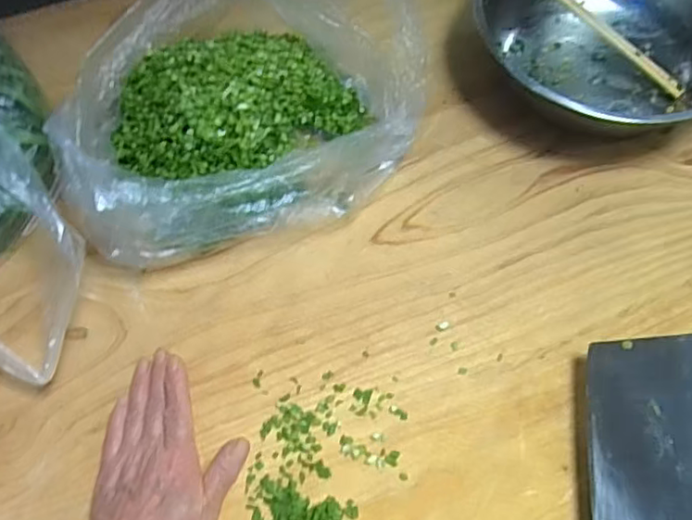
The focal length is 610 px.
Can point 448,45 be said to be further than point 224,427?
Yes

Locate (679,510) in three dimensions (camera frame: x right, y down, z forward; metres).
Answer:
(0.197, 0.149, 0.366)

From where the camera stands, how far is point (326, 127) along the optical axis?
0.55 meters

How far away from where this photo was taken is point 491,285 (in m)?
0.49

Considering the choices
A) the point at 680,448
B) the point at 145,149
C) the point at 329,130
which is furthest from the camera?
the point at 329,130

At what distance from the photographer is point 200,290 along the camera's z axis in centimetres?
48.4

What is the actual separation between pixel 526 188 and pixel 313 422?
0.27 meters

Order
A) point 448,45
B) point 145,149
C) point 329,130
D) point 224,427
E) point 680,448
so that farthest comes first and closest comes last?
1. point 448,45
2. point 329,130
3. point 145,149
4. point 224,427
5. point 680,448

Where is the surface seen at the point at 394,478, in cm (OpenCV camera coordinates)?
(3.3, 15.1, 41.5)

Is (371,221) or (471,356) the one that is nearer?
(471,356)

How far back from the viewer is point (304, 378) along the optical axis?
1.474 ft

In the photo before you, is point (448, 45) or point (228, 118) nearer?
point (228, 118)

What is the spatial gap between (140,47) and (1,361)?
0.28 m

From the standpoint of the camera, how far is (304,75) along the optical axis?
0.56 metres

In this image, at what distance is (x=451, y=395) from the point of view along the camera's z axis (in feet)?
1.46

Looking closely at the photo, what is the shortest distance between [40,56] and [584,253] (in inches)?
21.57

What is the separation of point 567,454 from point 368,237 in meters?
0.22

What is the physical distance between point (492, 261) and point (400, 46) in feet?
0.64

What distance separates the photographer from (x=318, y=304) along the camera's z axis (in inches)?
18.87

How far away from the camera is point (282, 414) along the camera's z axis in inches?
17.12

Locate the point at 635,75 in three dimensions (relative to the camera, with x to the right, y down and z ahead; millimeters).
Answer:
(274, -174, 598)

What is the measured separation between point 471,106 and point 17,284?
1.420ft

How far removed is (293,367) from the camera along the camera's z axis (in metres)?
0.45
